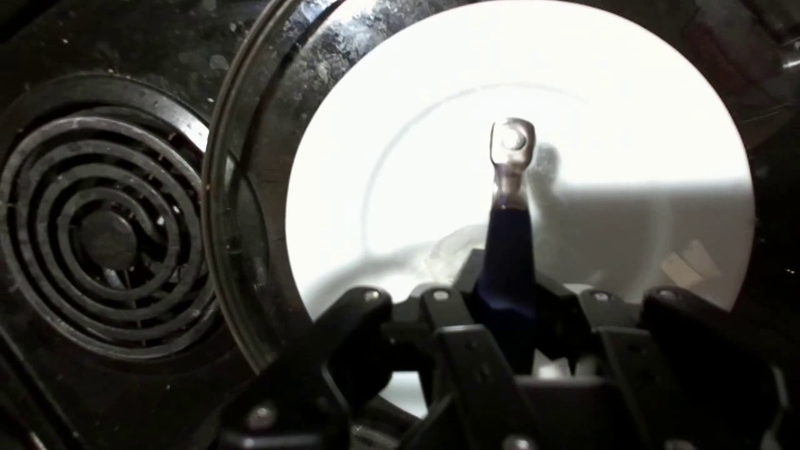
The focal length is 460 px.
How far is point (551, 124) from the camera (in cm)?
21.9
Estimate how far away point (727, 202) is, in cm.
21.5
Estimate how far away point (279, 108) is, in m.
0.244
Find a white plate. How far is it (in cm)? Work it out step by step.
Pixel: (640, 186)
Edge pixels: (295, 160), (744, 150)
Size in the image = √((744 - 295)² + (160 - 150)²) = 449 px
Actual size ≈ 20.9 cm
Depth = focal length × actual size / size in the image = 460 × 20.9 / 449 = 21.4 cm
